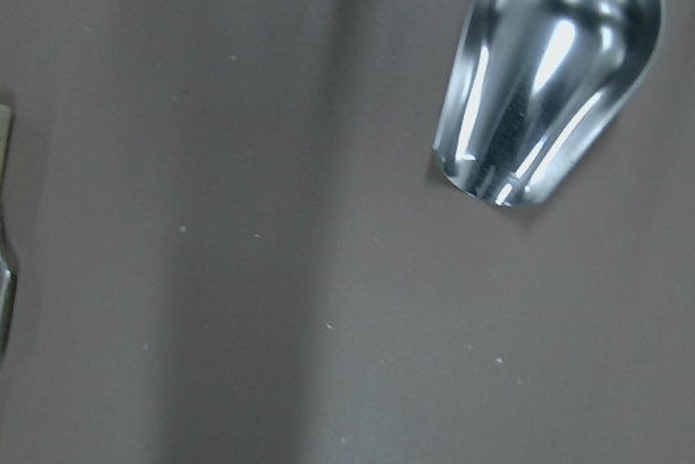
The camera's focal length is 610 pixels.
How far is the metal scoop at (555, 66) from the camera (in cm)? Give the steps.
True size ≈ 9.4 cm
Edge pixels: (466, 27), (628, 98)
Size in pixels = √((628 − 466)² + (98 − 27)²) = 177 px
Depth = focal length × true size ÷ size in pixels = 610 × 9.4 ÷ 177 = 32.4 cm
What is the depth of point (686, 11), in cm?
34.9
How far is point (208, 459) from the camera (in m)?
0.365
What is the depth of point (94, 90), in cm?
35.1
